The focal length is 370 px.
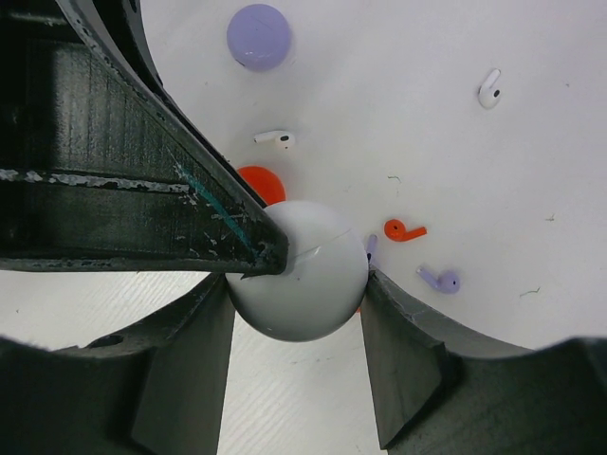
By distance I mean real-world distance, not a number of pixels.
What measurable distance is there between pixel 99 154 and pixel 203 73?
0.733 feet

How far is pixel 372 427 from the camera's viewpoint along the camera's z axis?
0.278 meters

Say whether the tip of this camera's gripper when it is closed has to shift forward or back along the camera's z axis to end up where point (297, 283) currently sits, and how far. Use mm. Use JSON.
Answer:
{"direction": "back", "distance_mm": 32}

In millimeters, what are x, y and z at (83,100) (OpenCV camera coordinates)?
(-58, -34, 97)

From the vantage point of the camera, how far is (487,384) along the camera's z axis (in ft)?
0.162

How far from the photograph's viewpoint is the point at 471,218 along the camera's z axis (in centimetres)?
28.5

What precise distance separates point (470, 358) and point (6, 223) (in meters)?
0.109

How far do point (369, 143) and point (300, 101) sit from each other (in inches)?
2.52

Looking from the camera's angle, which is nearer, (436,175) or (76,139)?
(76,139)

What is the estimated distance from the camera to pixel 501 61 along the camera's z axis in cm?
29.1

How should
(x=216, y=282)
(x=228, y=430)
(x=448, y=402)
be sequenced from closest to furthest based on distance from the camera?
1. (x=448, y=402)
2. (x=216, y=282)
3. (x=228, y=430)

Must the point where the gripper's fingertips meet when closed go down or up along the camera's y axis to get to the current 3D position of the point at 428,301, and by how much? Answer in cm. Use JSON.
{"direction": "down", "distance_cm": 3.9}

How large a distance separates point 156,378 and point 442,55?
31.2 cm

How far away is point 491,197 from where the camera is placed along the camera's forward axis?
0.285 metres

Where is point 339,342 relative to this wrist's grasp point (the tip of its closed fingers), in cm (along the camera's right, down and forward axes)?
(2.9, 7.0, 13.2)

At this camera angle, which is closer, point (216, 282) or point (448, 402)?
point (448, 402)

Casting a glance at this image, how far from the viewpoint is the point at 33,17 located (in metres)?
0.089

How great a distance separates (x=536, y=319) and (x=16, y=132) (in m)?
0.326

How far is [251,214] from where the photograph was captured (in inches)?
4.30

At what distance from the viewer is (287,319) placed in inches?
4.72

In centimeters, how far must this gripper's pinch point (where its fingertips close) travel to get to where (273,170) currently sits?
15.5

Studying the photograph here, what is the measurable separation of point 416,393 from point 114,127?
0.100m

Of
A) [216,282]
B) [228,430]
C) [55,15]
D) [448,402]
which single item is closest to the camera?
[448,402]

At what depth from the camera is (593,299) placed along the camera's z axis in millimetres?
279

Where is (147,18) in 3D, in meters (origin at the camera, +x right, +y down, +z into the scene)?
(-0.127, -0.171, 0.298)

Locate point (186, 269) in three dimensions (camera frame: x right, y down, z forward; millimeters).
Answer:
(-34, 12, 109)

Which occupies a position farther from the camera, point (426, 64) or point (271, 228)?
point (426, 64)
